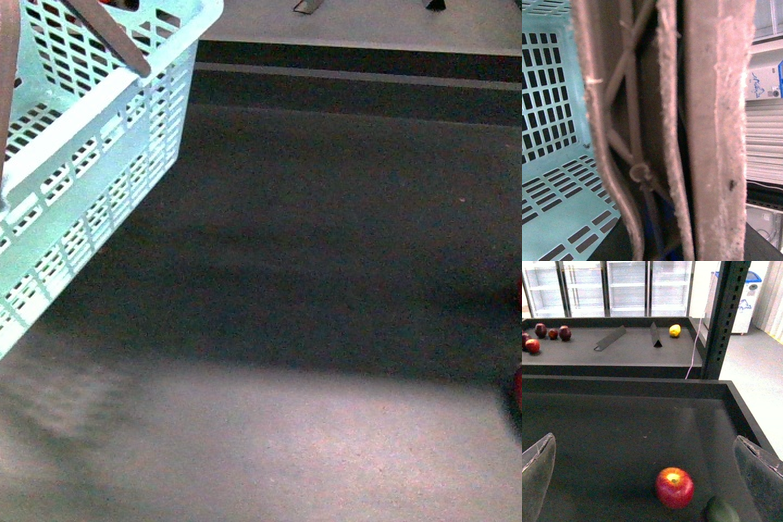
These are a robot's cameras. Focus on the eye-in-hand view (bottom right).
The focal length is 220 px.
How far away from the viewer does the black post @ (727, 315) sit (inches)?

25.7

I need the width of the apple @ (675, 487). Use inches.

3.1

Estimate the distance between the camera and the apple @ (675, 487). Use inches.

17.5

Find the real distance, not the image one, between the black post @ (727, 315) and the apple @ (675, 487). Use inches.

20.6

